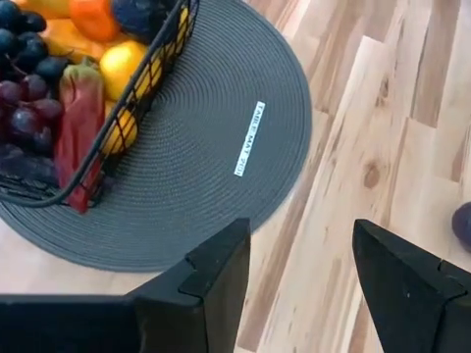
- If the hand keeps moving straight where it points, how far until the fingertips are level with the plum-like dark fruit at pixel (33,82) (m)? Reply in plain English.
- The forward distance from the fingertips along the approach axis to the plum-like dark fruit at pixel (33,82) is 0.170 m.
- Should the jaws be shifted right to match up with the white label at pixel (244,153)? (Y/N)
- N
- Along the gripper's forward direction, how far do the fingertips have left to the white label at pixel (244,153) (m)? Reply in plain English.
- Depth-wise, along the approach, the white label at pixel (244,153) lies in front of the fingers by 0.250 m.
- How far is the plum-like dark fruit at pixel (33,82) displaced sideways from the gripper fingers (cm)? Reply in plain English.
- Relative to the jaws, the side-to-side position of the plum-like dark fruit at pixel (33,82) is 21.0 cm left.
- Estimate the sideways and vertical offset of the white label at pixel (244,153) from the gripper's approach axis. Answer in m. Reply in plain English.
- The alignment correction needed for the white label at pixel (244,153) in the gripper's frame is 0.049 m left and 0.039 m down.
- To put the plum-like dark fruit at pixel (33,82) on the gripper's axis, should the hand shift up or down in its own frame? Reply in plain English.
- In the gripper frame, the vertical direction toward the plum-like dark fruit at pixel (33,82) is up.
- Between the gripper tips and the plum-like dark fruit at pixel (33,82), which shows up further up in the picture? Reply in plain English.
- In the picture, the plum-like dark fruit at pixel (33,82) appears further up.
